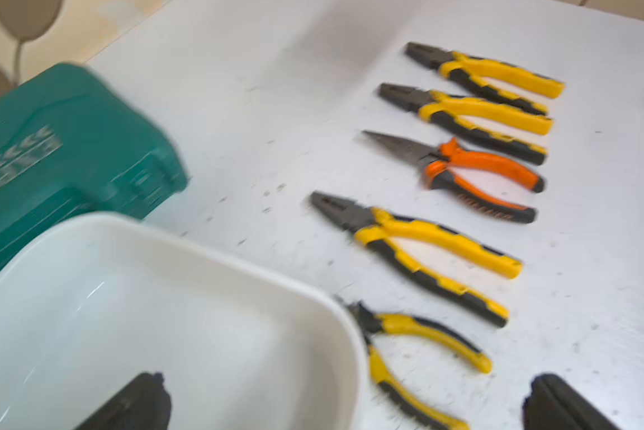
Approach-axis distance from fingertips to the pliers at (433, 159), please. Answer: Approx. 248 mm.
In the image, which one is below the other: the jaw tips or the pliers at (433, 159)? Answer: The jaw tips.
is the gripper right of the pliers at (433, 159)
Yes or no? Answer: no
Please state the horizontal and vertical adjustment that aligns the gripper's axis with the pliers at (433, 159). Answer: 77 mm right / 51 mm down.
